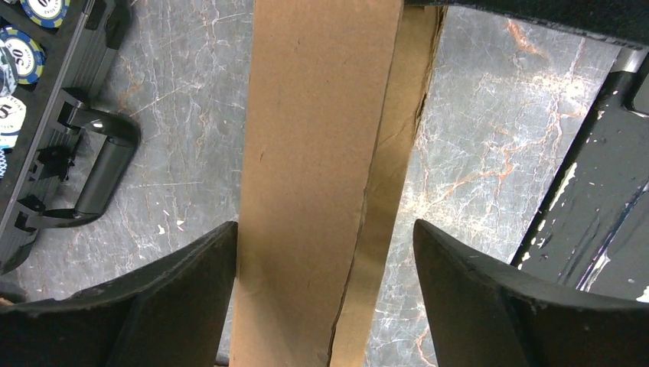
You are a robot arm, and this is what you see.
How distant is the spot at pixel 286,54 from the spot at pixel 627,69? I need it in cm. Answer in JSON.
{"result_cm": 29.6}
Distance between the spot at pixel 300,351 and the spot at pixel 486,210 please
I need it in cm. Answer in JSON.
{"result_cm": 24.3}
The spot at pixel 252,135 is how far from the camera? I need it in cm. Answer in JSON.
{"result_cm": 12.0}
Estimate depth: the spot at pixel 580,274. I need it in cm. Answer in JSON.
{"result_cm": 31.0}
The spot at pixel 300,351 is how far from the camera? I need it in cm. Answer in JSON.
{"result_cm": 12.2}
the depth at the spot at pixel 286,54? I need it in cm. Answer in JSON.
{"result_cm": 10.4}
